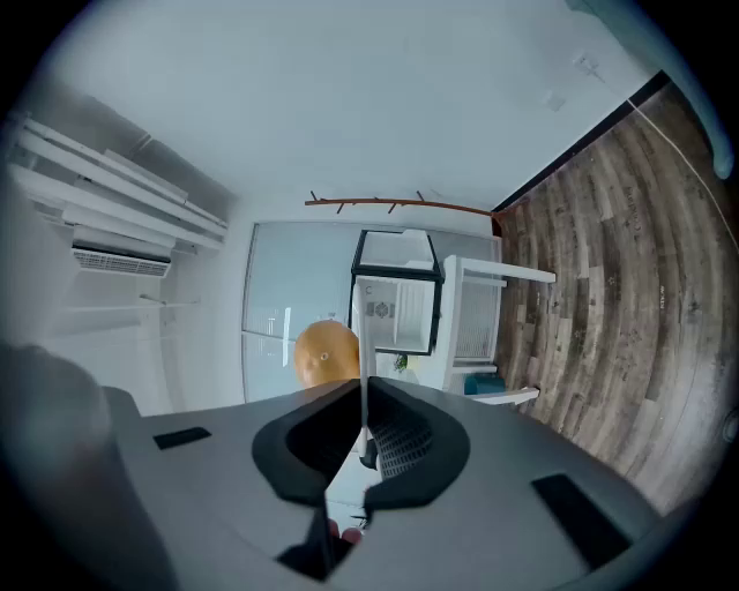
Question: For this image, determine the depth of the spot at (355, 271). Give it in m. No need to be exact.
Answer: The camera is 0.9 m from the spot at (355, 271).

Question: How much more depth does the spot at (229, 361) have than the spot at (428, 152), in m? No need to be exact.
Answer: Around 0.6 m, I think.

Question: From where this photo was taken, how far away is the spot at (342, 290), in m? No need to be exact.
Answer: It's 1.4 m away.

